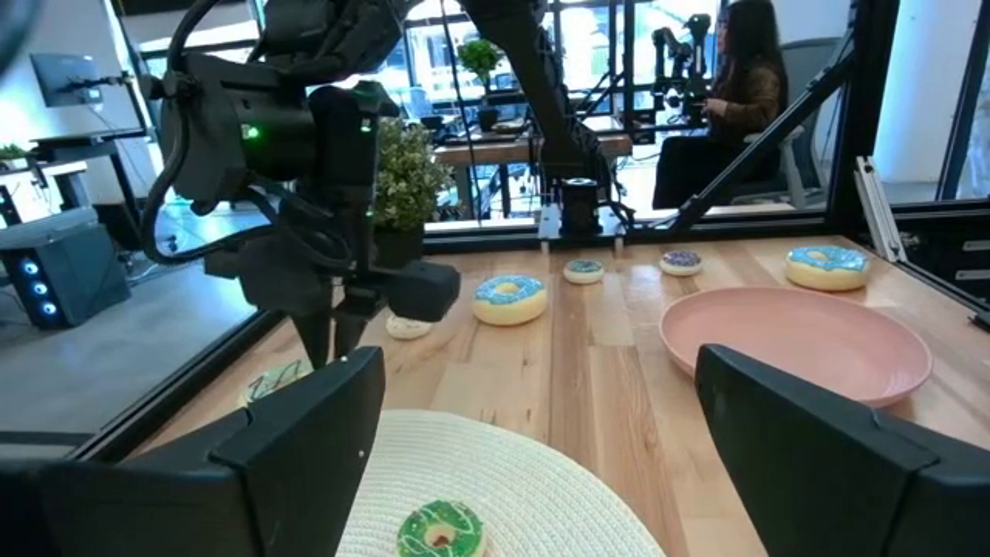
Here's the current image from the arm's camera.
If the arm drove the camera straight at either of the green donut at (441, 533) or the mint-iced donut at (511, 296) at the same speed, which would leave less time to stop before impact? the green donut
After a horizontal flip of this photo, the gripper would be on which side of the green donut at (441, 533): right or left? left
After a pan to centre the pink plate at (812, 333) that goes twice as far as needed, on which side of centre does the pink plate at (812, 333) end up, right or left? left
Suppose the wrist-camera picture is spun 180 degrees. Of the mint-iced donut at (511, 296) or the green donut at (441, 533), which ends up closer to the image's bottom? the mint-iced donut
